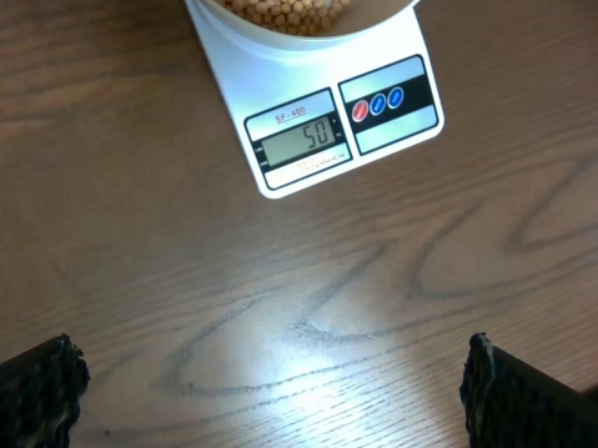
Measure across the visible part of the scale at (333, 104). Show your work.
Actual size ≈ 15.0 cm
Edge pixels: (225, 101), (418, 26)
Size in pixels = √((418 - 225)² + (101 - 26)²) = 207 px
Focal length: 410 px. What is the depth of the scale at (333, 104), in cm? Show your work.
Depth = focal length × actual size / size in pixels = 410 × 15.0 / 207 = 29.7 cm
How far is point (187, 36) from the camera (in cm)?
29.4
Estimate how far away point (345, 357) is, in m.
0.33
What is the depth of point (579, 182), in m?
0.34
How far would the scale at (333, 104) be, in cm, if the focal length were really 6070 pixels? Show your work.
Depth = focal length × actual size / size in pixels = 6070 × 15.0 / 207 = 439.9 cm
